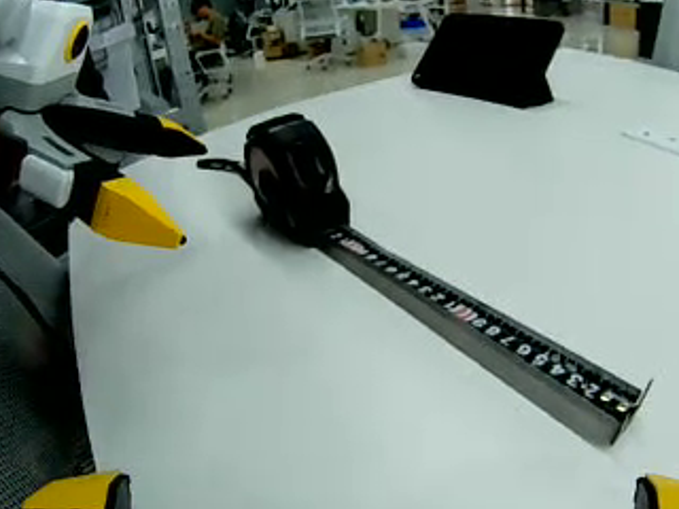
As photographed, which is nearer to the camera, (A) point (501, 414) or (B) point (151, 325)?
(A) point (501, 414)

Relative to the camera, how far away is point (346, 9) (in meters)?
3.91

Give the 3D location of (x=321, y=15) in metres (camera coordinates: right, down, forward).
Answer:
(-0.224, -2.351, 3.992)

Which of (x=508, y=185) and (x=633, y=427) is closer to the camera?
(x=633, y=427)

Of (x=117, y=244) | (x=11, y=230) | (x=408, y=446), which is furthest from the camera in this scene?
(x=117, y=244)

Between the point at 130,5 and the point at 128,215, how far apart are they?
1421 millimetres

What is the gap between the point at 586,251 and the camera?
266 mm

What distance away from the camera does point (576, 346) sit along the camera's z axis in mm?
203

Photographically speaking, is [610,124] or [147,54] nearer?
[610,124]

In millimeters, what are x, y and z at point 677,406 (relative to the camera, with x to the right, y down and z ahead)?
(157, 72, 158)

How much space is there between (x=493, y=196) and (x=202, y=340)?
244 mm

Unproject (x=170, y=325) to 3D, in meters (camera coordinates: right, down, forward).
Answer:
(-0.106, 0.044, 0.266)

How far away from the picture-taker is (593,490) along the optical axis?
5.45 inches

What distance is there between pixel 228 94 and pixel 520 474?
3.88m

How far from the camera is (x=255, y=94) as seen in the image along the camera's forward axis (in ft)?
11.34

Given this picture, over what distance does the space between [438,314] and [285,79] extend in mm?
3893

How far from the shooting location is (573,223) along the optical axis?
0.29 meters

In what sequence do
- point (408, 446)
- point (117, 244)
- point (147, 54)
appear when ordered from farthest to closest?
point (147, 54), point (117, 244), point (408, 446)

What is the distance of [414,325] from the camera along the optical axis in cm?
23.6

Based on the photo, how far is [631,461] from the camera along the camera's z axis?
144 mm

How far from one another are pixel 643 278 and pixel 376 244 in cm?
17.6

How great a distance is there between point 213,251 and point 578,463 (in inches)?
10.94

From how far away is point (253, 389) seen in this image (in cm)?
21.4
